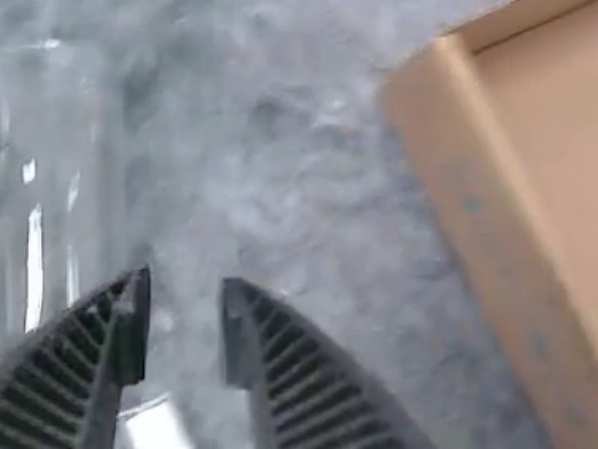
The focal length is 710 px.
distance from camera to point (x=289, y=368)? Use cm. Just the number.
11
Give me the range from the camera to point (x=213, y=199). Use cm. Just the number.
24
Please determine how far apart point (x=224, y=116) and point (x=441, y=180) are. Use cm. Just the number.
8
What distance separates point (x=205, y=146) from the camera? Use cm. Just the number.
24
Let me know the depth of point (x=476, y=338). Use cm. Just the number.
25
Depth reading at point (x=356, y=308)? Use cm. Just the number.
24
